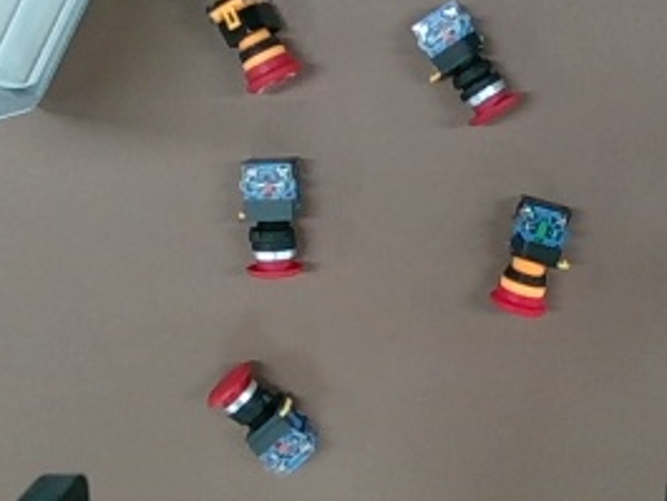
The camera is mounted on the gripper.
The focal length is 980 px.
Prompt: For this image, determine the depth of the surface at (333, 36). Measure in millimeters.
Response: 642

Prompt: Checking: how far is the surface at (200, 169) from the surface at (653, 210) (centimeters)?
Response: 30.9

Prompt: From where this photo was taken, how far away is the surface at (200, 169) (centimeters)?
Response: 67.6

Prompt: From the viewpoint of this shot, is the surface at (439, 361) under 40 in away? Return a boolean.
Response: True

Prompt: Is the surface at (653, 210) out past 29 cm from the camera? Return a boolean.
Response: True

